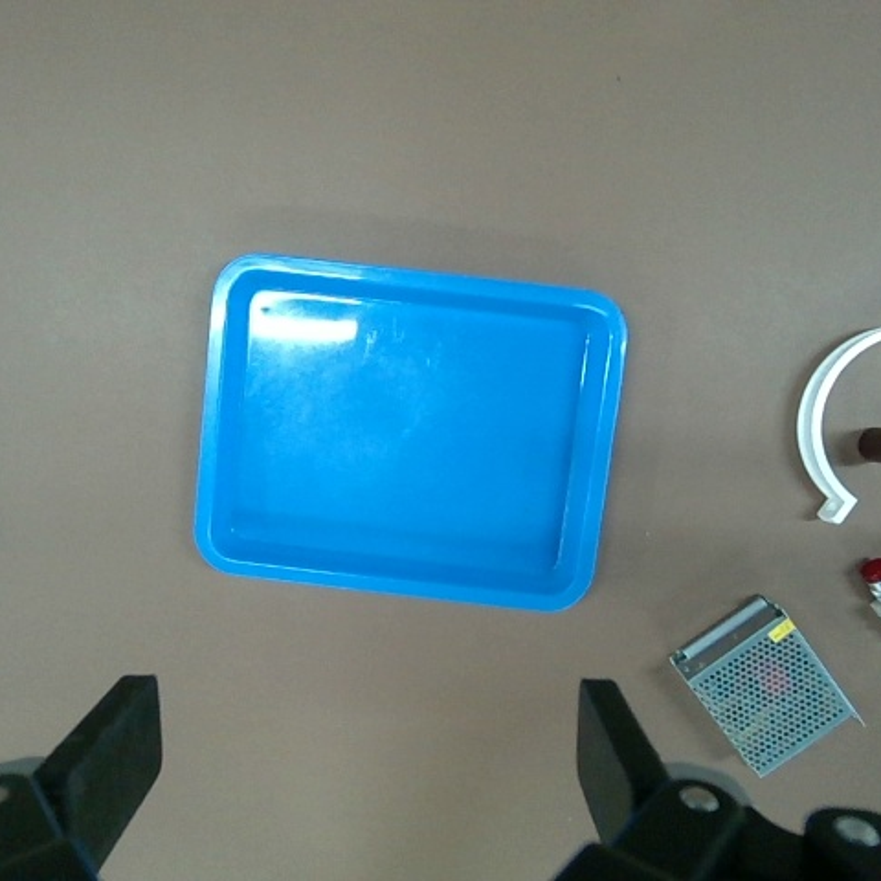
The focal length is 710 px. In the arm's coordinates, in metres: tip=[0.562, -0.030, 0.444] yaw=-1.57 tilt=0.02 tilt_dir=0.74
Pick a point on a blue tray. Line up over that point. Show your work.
Blue tray: pixel (410, 426)
Where the gripper would land: (408, 481)
Offset right in the image ≈ 0.002 m
Offset up in the image ≈ 0.047 m
Image right, in the arm's axes = (cos(yaw), sin(yaw)) = (cos(-1.57), sin(-1.57)) = (0.001, -1.000)
Image up, in the arm's axes = (-sin(yaw), cos(yaw)) = (1.000, 0.001)
Move = offset right × image right + offset up × image up = 0.002 × (0.001, -1.000) + 0.047 × (1.000, 0.001) = (0.047, -0.002) m
Goal = tip + move = (0.562, -0.030) + (0.047, -0.002) = (0.609, -0.032) m
Distance to move = √(0.047² + (-0.002)²) = 0.047 m
Lined up already (within 0.02 m)? 0.047 ≥ 0.02, so no
